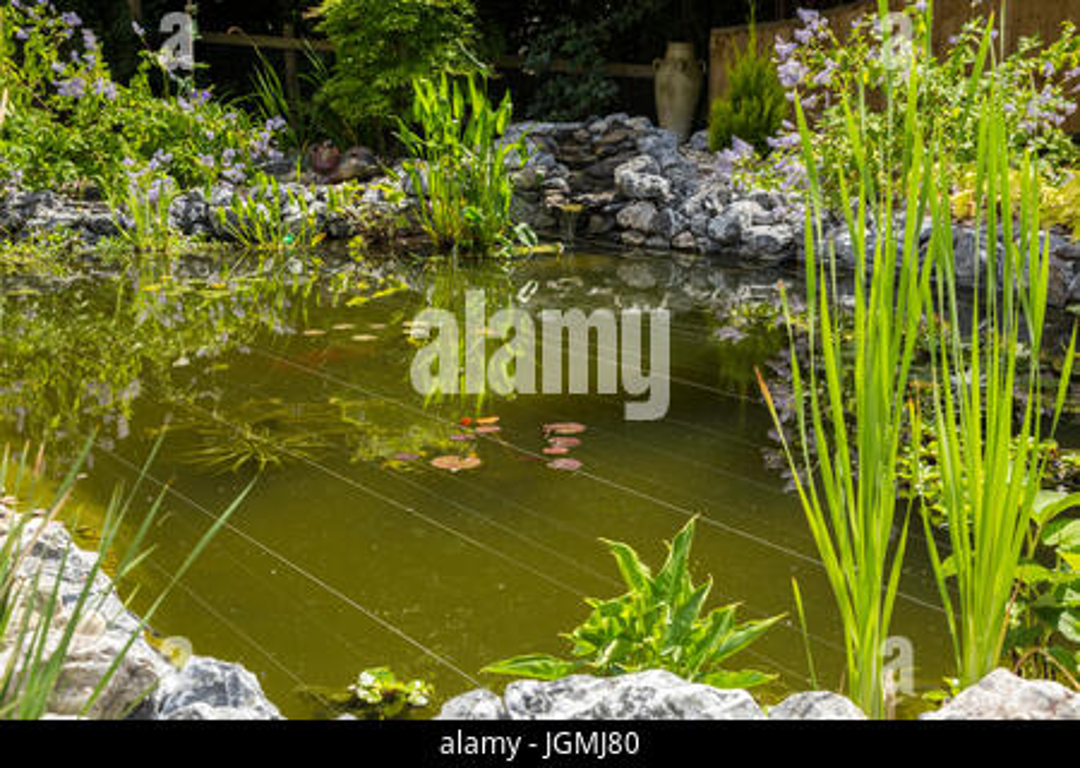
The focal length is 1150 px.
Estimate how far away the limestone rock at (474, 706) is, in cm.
133.9
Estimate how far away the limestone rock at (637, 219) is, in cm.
720.1
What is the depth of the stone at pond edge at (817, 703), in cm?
134.2
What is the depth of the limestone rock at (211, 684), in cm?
144.4
